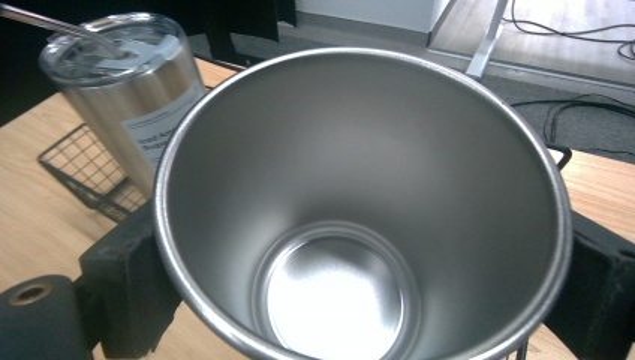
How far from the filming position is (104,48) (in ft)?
0.674

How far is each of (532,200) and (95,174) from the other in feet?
1.389

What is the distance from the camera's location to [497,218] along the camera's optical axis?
0.081 metres

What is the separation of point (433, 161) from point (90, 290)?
0.088 metres

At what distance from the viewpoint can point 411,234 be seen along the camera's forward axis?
10.7cm

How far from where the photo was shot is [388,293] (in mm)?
109

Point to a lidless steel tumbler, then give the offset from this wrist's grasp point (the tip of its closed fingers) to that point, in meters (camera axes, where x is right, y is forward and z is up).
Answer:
(360, 224), offset (0.007, 0.008, -0.010)

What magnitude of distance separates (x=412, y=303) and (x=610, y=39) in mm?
2167

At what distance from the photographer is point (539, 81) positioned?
1.445m

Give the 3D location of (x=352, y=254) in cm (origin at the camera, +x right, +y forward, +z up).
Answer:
(1.3, 11.9, -2.7)

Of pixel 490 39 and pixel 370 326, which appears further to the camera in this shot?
pixel 490 39

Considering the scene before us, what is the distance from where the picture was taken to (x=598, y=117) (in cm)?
127.9

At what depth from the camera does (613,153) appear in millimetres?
1158

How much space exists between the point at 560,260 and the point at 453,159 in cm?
3.8

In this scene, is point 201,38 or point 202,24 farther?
point 201,38

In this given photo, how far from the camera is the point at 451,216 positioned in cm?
9.4

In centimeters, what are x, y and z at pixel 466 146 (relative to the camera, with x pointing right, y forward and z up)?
(4.0, 8.8, 0.9)

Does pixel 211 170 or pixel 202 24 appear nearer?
pixel 211 170
